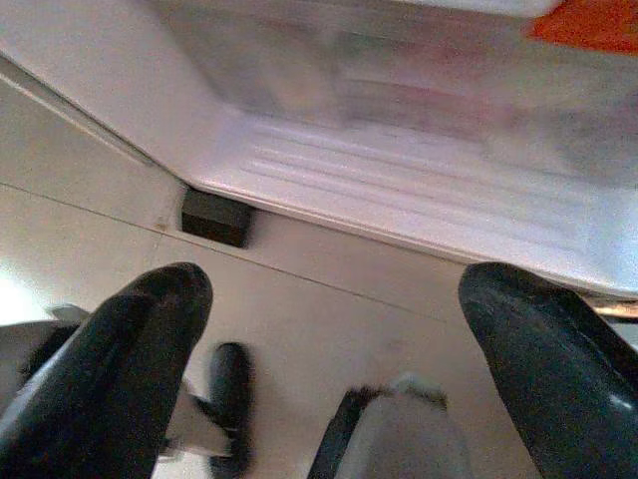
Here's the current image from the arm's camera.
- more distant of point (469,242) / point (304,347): Point (304,347)
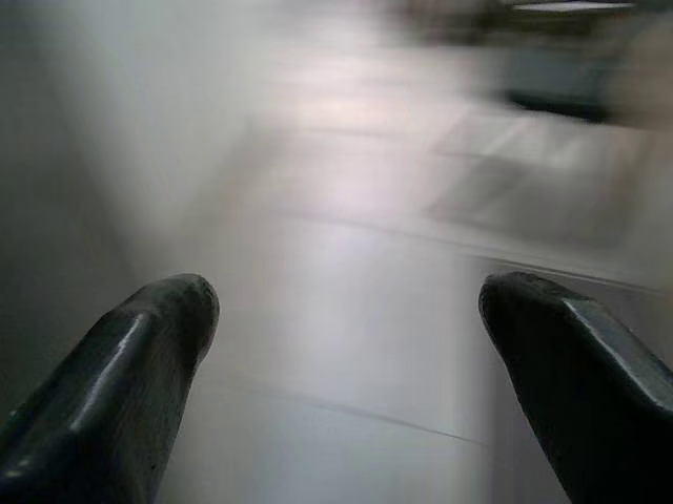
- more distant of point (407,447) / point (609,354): Point (407,447)
